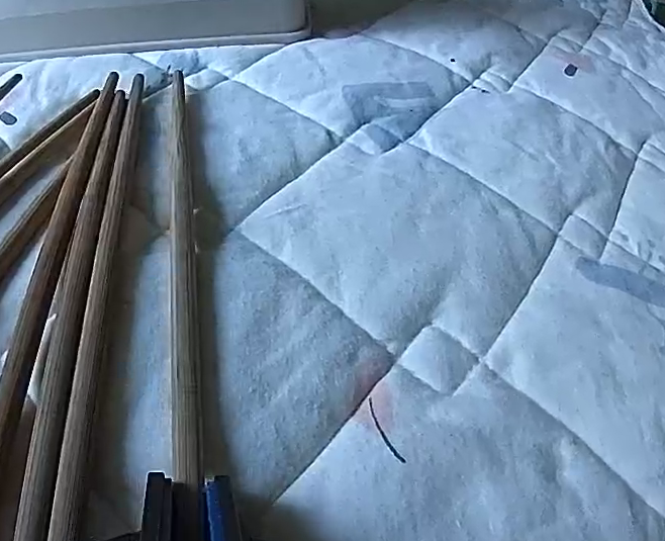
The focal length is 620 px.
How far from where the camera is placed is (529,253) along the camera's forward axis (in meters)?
0.183

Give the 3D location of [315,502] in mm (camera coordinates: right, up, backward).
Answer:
(-2, -48, -124)

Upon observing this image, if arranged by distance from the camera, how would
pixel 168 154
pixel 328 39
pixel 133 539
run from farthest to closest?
1. pixel 328 39
2. pixel 168 154
3. pixel 133 539

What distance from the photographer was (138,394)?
0.138 m

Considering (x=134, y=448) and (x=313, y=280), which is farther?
(x=313, y=280)

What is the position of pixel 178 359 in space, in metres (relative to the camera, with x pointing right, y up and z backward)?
(-0.036, -0.021, -0.143)

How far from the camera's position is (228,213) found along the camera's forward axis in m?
0.187

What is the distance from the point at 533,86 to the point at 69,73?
204 mm

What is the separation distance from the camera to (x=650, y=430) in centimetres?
14.2

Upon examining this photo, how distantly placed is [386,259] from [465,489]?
7.1 centimetres

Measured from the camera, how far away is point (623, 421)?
0.472 feet

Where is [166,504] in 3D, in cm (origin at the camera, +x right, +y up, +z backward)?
(-2.8, -4.1, -10.2)

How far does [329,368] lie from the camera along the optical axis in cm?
14.9

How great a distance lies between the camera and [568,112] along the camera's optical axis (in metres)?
0.247

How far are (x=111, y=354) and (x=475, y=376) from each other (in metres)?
0.091

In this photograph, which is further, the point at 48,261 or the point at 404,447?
the point at 48,261

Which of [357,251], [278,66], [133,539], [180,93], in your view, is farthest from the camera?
[278,66]

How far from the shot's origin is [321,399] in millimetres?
143

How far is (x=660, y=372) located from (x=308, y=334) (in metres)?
0.099

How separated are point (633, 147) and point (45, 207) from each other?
22.3cm

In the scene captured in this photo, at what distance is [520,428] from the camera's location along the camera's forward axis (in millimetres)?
141

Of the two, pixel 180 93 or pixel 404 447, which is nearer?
pixel 404 447

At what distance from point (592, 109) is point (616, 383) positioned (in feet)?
0.474
